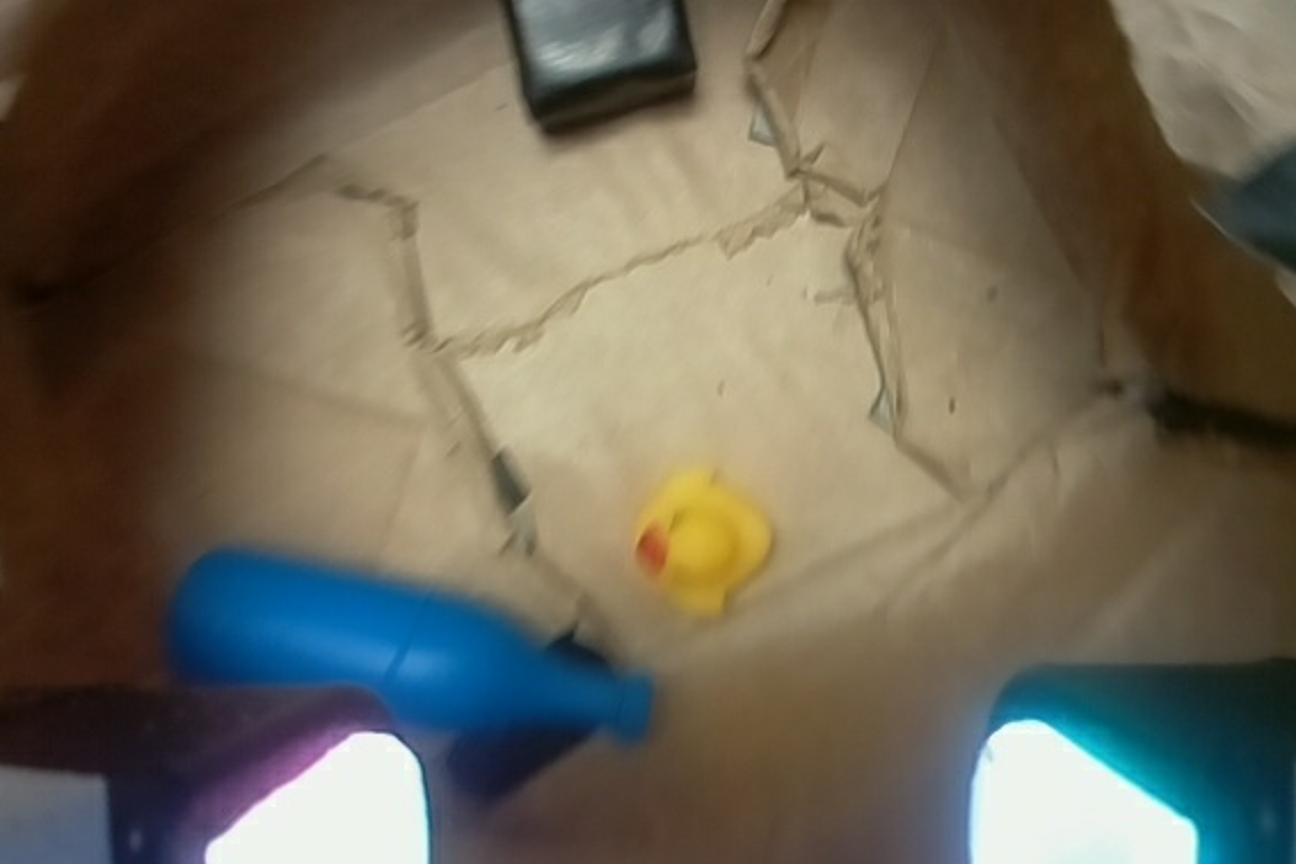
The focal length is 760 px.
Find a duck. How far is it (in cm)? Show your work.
Position in the image: (702, 540)
Endpoints: (652, 499), (746, 582)
Apparent size = sqrt((746 - 652)**2 + (582 - 499)**2) = 125 px
True size ~ 3.4 cm
Depth = focal length * true size / apparent size = 760 * 3.4 / 125 = 20.7 cm
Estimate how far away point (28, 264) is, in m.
0.199
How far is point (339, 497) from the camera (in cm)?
21.0
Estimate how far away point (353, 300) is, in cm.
21.1
